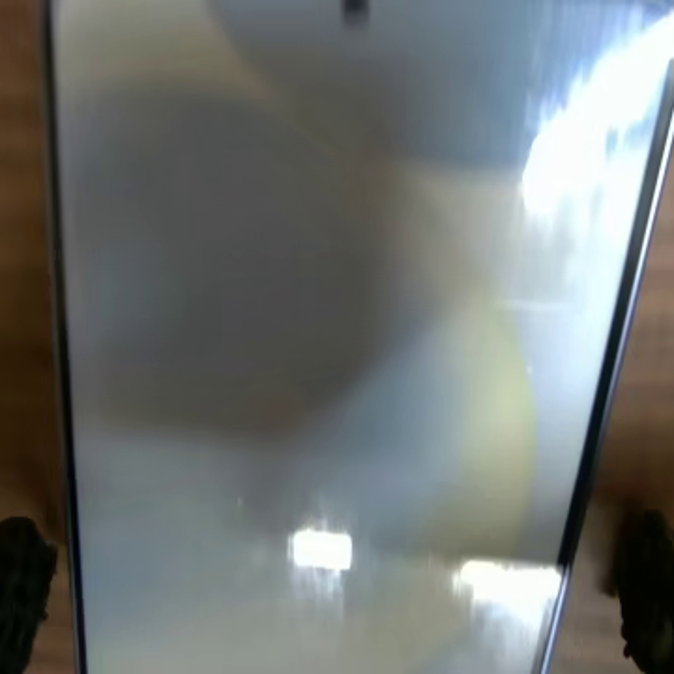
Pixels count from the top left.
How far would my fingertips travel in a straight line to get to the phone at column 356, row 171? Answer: Around 5.8cm, I'd say.
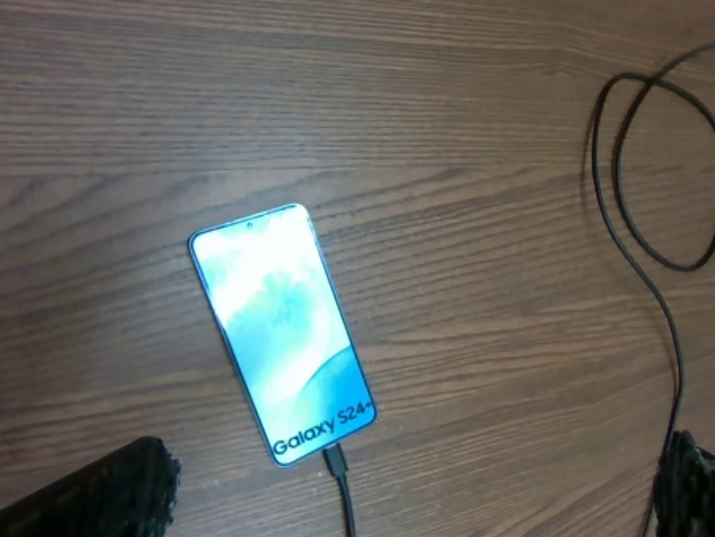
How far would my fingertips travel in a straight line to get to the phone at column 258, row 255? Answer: Around 25.3cm, I'd say.
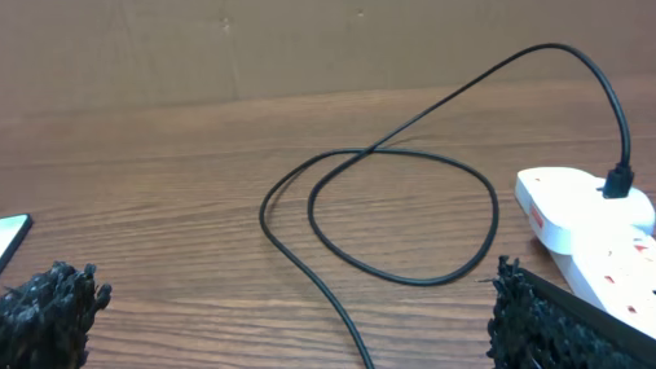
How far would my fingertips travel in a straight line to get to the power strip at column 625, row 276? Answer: Around 27.4cm, I'd say.
